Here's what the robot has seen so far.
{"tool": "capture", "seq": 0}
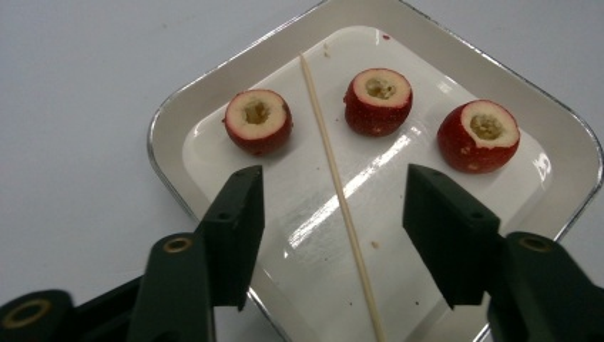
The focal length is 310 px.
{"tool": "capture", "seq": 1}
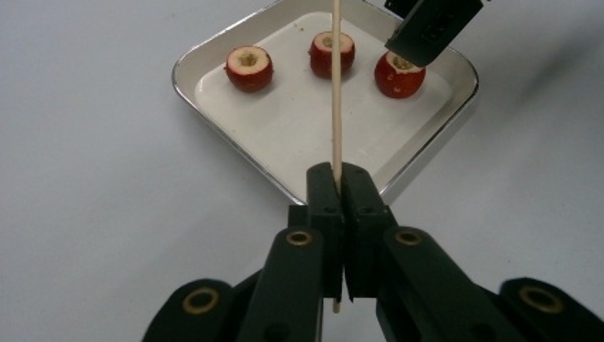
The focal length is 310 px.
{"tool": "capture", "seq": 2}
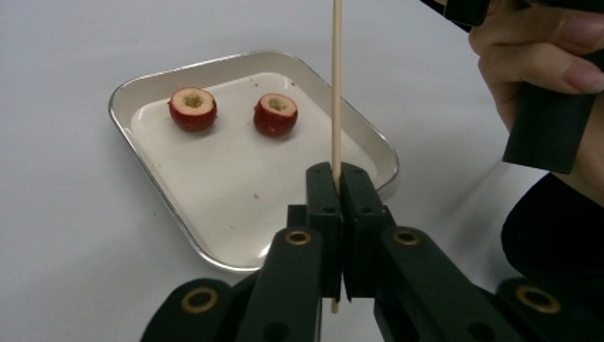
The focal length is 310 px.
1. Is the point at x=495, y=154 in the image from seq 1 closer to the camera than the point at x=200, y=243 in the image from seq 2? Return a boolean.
false
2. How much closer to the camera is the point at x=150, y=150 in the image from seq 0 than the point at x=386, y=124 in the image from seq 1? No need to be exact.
6 cm
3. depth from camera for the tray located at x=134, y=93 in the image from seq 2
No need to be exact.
20 cm
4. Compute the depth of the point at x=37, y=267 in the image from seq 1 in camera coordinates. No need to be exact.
15 cm
